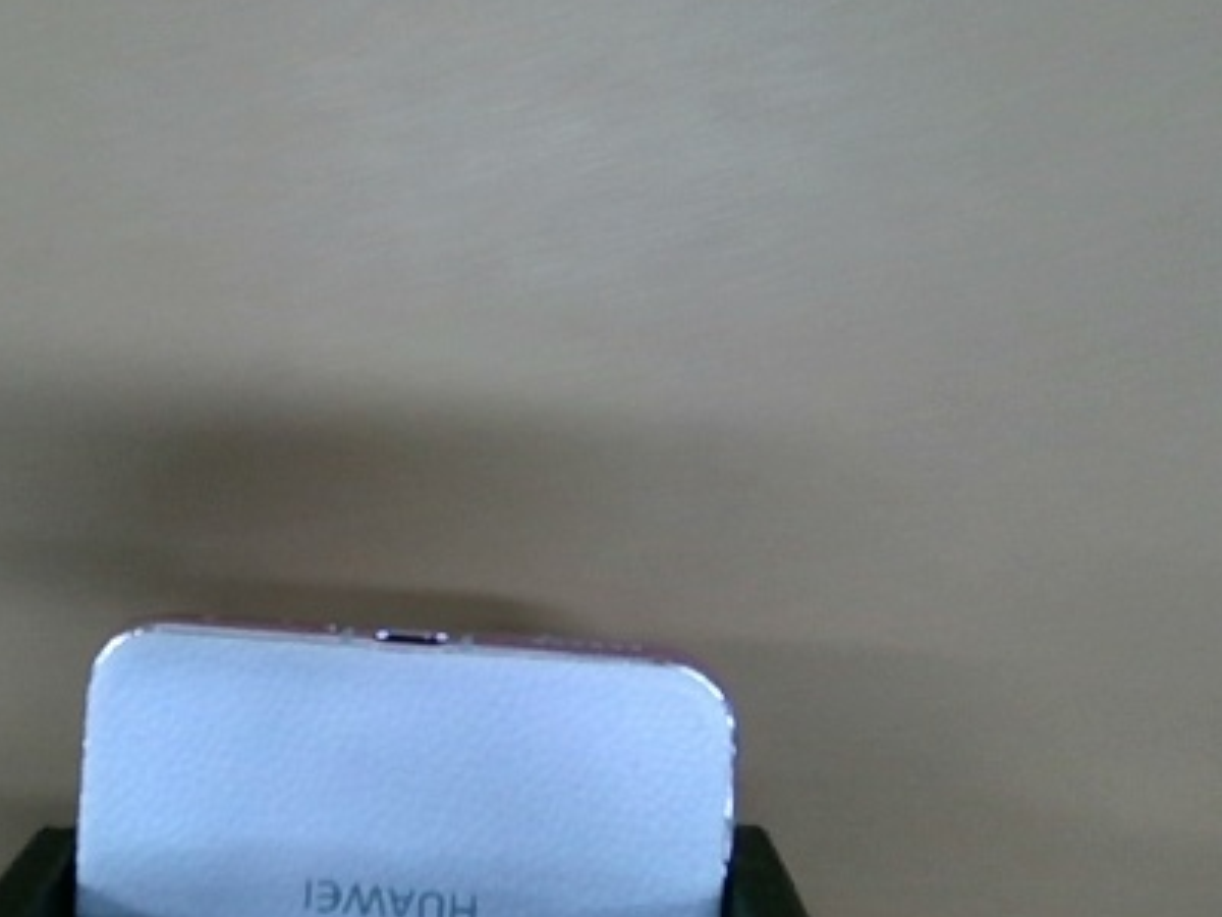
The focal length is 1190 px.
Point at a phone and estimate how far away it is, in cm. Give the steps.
Location: (398, 872)
Opposite edges: (78, 877), (719, 907)
Apparent span = √((719 − 78)² + (907 − 877)²) = 642 px
Real span ≈ 7.1 cm
Distance from the camera = focal length × real span ÷ apparent span = 1190 × 7.1 ÷ 642 = 13.2 cm
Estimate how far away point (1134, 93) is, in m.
0.187
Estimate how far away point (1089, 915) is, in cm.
20.1
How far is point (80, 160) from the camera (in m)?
0.182
